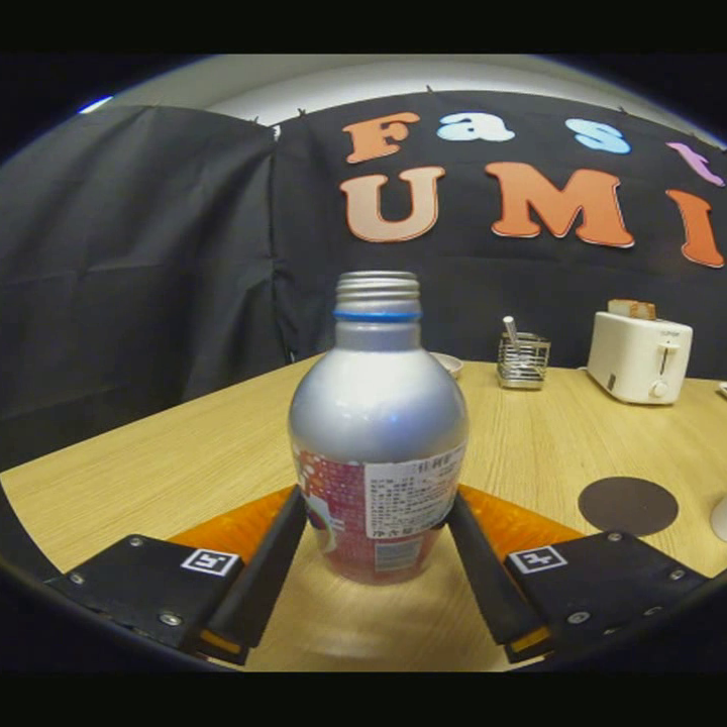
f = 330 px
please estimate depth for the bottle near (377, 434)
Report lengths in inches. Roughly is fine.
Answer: Around 4 in.
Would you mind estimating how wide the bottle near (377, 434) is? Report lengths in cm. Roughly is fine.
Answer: My estimate is 6 cm.
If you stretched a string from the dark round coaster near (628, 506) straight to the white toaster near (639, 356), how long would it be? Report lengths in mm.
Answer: ~315 mm
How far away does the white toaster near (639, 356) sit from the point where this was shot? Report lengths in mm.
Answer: Approximately 372 mm.
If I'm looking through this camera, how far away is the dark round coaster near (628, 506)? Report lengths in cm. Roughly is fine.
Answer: The dark round coaster near (628, 506) sits about 19 cm away.
